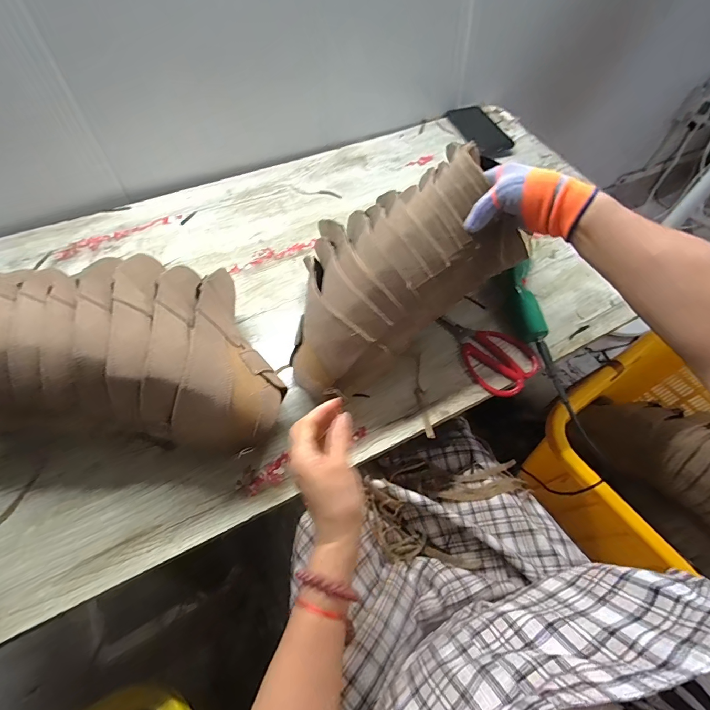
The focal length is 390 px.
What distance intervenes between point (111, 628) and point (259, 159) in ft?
3.110

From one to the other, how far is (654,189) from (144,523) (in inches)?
81.96

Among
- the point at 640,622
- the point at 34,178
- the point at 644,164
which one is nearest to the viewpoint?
the point at 640,622

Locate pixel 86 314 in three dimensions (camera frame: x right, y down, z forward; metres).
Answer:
(-0.284, -0.043, 0.415)

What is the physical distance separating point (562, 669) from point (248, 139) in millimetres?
914

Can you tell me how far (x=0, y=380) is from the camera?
0.388 m

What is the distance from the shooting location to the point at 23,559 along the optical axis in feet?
1.350

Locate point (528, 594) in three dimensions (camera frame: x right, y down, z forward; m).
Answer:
(0.136, 0.188, 0.306)

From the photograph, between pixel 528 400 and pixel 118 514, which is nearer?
pixel 118 514

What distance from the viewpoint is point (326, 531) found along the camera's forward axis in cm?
34.2

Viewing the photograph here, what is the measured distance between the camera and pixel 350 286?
1.491 feet

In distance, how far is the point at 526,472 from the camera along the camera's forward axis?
807mm

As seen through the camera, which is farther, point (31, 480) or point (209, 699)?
point (209, 699)

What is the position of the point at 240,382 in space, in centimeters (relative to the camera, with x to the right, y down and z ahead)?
(-12.3, 3.0, 41.9)

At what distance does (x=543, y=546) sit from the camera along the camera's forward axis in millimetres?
493

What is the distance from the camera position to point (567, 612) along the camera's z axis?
263 millimetres

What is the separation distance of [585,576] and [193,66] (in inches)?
35.84

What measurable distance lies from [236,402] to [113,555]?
0.211m

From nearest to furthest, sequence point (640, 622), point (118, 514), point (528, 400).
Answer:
point (640, 622), point (118, 514), point (528, 400)

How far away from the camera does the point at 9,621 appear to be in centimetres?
38.3

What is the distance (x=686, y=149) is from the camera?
4.736ft

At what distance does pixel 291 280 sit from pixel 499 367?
348mm

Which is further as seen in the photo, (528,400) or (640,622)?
(528,400)
